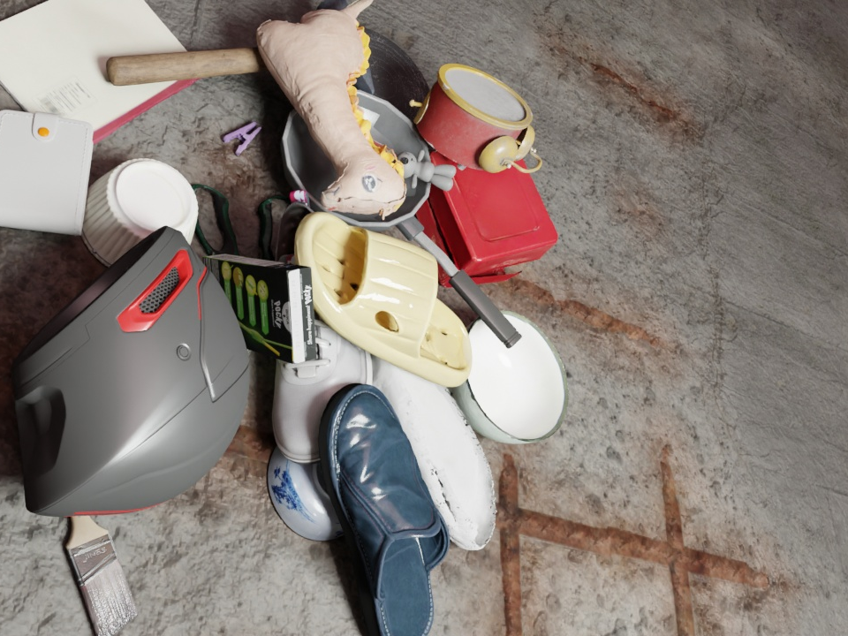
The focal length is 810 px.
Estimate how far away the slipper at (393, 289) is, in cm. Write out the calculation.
Opposite edges: (293, 252), (470, 341)
True size parallel to the image plane: about 18.7 cm
Size in the image = sqrt((470 - 293)^2 + (341 - 252)^2) = 198 px
Distance from the camera = focal length * true size / size in the image = 810 * 18.7 / 198 = 76.5 cm
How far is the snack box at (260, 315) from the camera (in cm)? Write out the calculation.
Opposite edges: (210, 270), (310, 270)
True size parallel to the image plane: about 9.1 cm
Size in the image = 310 - 210 = 100 px
Distance from the camera = focal length * true size / size in the image = 810 * 9.1 / 100 = 73.7 cm
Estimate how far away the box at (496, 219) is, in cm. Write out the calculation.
Opposite edges: (436, 243), (533, 177)
True size parallel to the image plane: about 14.3 cm
Size in the image = sqrt((533 - 436)^2 + (243 - 177)^2) = 117 px
Distance from the camera = focal length * true size / size in the image = 810 * 14.3 / 117 = 99.0 cm
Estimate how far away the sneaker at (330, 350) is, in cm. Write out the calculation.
Opposite edges: (312, 211), (306, 466)
True size parallel to the image plane: about 24.4 cm
Size in the image = sqrt((312 - 306)^2 + (466 - 211)^2) = 255 px
Distance from the camera = focal length * true size / size in the image = 810 * 24.4 / 255 = 77.5 cm
